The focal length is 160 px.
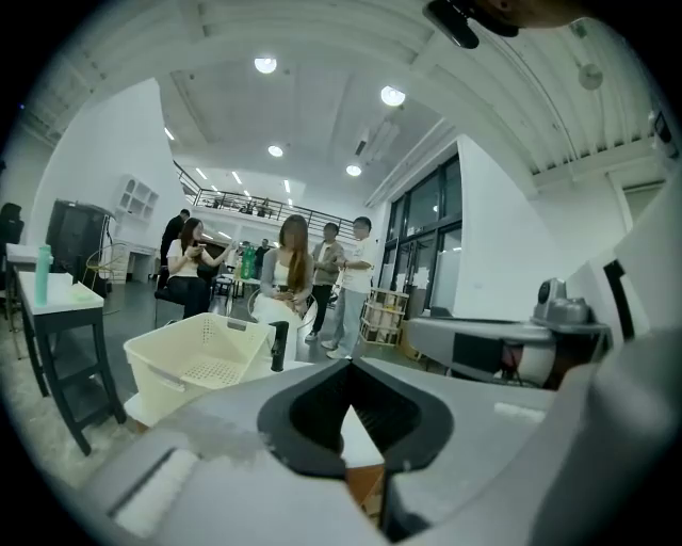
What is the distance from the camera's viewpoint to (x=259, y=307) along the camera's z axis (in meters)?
1.002

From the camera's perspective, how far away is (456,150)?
2.704 metres

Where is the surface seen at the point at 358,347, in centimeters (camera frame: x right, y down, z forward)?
(17.0, 98.6, 218.8)

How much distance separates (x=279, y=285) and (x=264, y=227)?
17.323 ft

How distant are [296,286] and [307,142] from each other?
560.7 centimetres

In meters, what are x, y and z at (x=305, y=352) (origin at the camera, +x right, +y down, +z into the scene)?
(-0.467, 0.841, 1.694)

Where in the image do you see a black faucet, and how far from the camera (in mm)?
[279,346], 478 mm

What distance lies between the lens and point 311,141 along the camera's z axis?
4275 millimetres

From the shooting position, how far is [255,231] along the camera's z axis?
536.5cm

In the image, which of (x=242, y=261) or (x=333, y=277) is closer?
(x=242, y=261)

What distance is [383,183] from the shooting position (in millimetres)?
4914

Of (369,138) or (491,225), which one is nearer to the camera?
(491,225)

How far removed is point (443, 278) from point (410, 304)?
3.394ft

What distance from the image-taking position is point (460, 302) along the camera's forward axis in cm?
217.6

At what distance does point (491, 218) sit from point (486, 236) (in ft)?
0.964

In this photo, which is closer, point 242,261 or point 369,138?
point 242,261

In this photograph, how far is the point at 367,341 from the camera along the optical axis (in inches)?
94.72

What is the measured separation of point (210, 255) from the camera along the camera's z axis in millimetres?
1428
